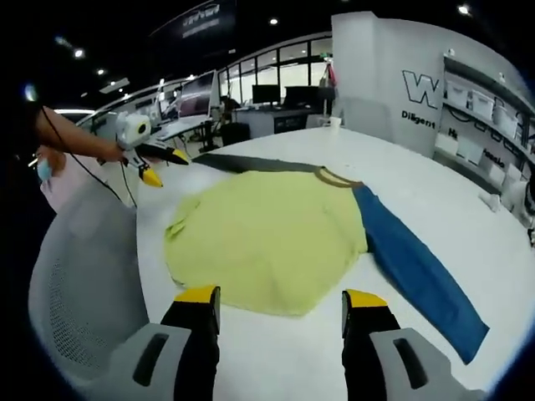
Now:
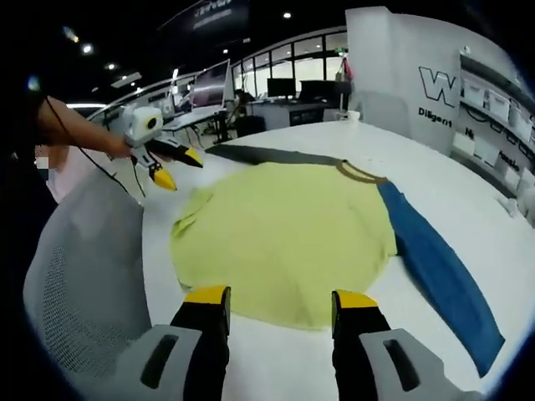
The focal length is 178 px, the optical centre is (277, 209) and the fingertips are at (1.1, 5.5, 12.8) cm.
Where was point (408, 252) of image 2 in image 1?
[379, 249]
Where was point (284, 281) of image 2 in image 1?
[267, 276]
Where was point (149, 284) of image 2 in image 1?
[144, 281]
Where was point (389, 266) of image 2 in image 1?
[359, 262]
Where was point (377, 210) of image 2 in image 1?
[351, 212]
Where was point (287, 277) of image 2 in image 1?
[269, 273]
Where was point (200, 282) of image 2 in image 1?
[191, 281]
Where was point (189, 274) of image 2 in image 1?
[181, 272]
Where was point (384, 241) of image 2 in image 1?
[354, 240]
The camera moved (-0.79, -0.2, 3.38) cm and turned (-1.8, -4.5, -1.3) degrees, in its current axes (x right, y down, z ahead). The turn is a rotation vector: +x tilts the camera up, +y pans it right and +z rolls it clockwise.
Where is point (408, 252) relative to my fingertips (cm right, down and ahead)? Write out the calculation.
In image 1: (379, 249)
Lens distortion: too large to triangulate
Estimated depth ≈ 19.2 cm
Right of the camera ≈ 18.2 cm
Down from the camera ≈ 6.0 cm
Offset = (right, down, depth) - fingertips = (18.2, 6.0, 19.2) - (1.1, 5.5, 12.8) = (17.1, 0.5, 6.4) cm
If I closed now, would that point be between the fingertips? no
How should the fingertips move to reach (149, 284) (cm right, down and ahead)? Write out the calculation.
In image 1: (144, 281)
Lens distortion: too large to triangulate
Estimated depth ≈ 18.3 cm
Right of the camera ≈ -17.9 cm
Down from the camera ≈ 10.5 cm
Offset = (right, down, depth) - fingertips = (-17.9, 10.5, 18.3) - (1.1, 5.5, 12.8) = (-19.0, 5.0, 5.5) cm
If I closed now, would that point be between the fingertips? no
